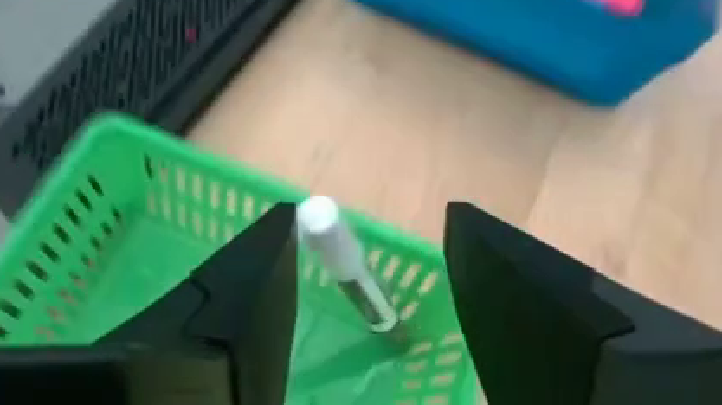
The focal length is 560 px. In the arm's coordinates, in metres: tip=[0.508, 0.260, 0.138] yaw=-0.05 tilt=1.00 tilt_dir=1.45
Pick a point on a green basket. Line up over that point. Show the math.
Green basket: pixel (142, 203)
Where the gripper would land: (306, 378)
Gap right in the image ≈ -0.068 m
Gap up in the image ≈ 0.061 m
Image right, in the arm's axes = (cos(yaw), sin(yaw)) = (cos(-0.05), sin(-0.05)) = (0.999, -0.050)
Image up, in the arm's axes = (-sin(yaw), cos(yaw)) = (0.050, 0.999)
Move = gap right × image right + gap up × image up = -0.068 × (0.999, -0.050) + 0.061 × (0.050, 0.999) = (-0.065, 0.064) m
Goal = tip + move = (0.508, 0.260) + (-0.065, 0.064) = (0.443, 0.324) m
Length of the move = √((-0.065)² + 0.064²) = 0.091 m
Already lined up (within 0.02 m)? 0.091 ≥ 0.02, so no
